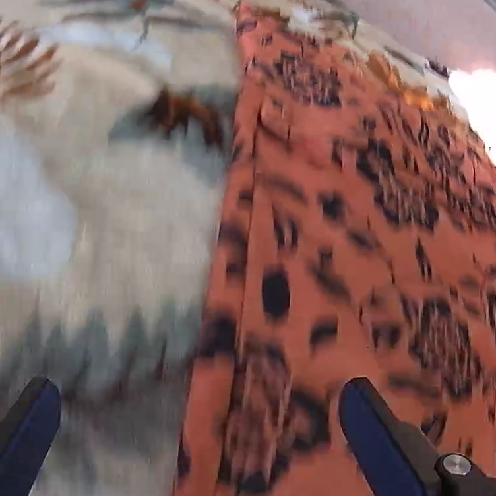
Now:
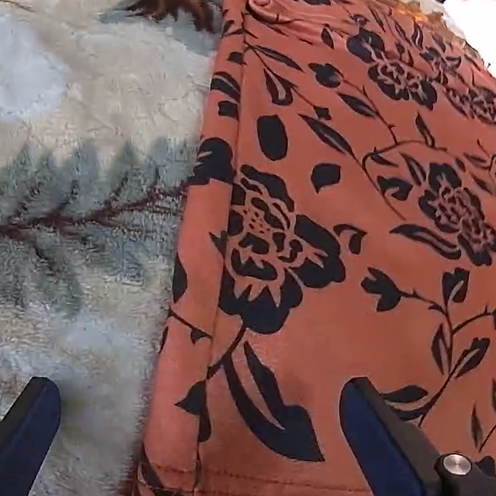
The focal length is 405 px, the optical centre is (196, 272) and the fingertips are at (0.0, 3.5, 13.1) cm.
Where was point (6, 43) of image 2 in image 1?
[11, 172]
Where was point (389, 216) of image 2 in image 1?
[378, 372]
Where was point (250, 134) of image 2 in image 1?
[255, 294]
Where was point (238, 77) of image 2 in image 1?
[246, 222]
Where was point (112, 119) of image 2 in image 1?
[121, 279]
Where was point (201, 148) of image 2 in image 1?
[207, 313]
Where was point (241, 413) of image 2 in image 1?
out of view
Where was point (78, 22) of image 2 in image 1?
[85, 142]
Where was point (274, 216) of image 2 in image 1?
[271, 388]
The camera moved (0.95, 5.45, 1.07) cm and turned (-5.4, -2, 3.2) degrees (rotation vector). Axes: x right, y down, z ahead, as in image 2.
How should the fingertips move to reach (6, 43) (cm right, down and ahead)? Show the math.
Match in image 1: (11, 172)
Lens distortion: too large to triangulate
Depth by eye ≈ 15.7 cm
Right of the camera ≈ -9.2 cm
Down from the camera ≈ -11.1 cm
Offset = (right, down, depth) - fingertips = (-9.2, -11.1, 15.7) - (0.0, 3.5, 13.1) = (-9.2, -14.6, 2.6) cm
If I closed now, would that point be between the fingertips? no
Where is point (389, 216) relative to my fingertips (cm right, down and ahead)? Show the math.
Match in image 1: (378, 372)
Lens distortion: too large to triangulate
Depth by eye ≈ 18.1 cm
Right of the camera ≈ 9.4 cm
Down from the camera ≈ -2.8 cm
Offset = (right, down, depth) - fingertips = (9.4, -2.8, 18.1) - (0.0, 3.5, 13.1) = (9.4, -6.3, 5.0) cm
If I closed now, would that point be between the fingertips? no
